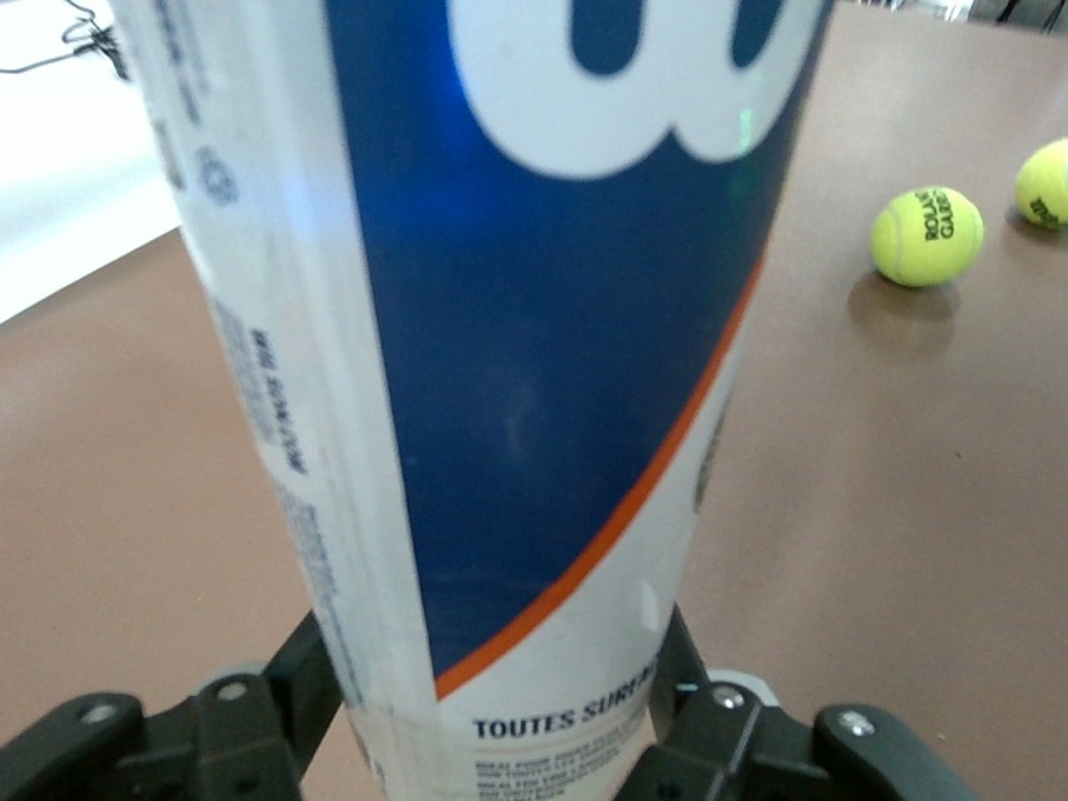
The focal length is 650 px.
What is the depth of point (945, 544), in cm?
31.9
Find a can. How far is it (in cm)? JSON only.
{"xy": [476, 221], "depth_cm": 5.0}
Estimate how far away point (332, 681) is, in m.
0.139
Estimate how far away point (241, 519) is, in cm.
31.8
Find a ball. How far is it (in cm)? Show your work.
Location: (928, 229)
Endpoints: (927, 187), (927, 286)
Size in the image = 286 - 187 = 99 px
True size ≈ 6.6 cm
Depth = focal length · true size / size in the image = 650 · 6.6 / 99 = 43.3 cm
